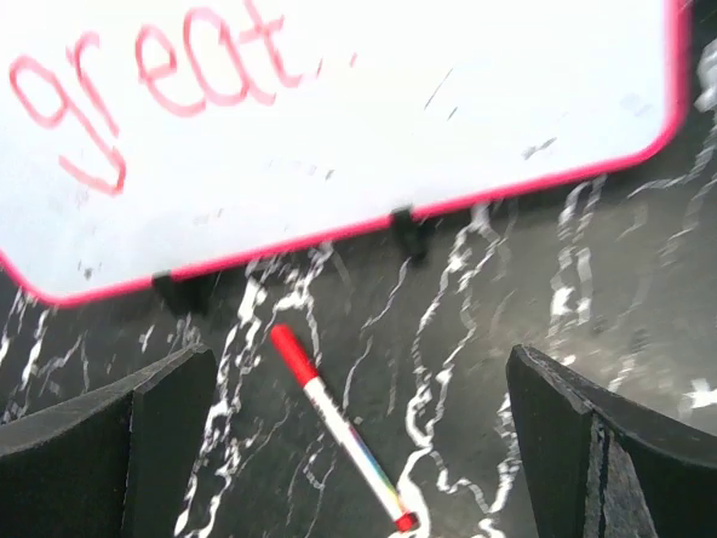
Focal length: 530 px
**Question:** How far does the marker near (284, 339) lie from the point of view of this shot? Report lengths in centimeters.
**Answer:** about 32.7 centimeters

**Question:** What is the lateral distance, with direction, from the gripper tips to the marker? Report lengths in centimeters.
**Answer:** left by 5.4 centimeters

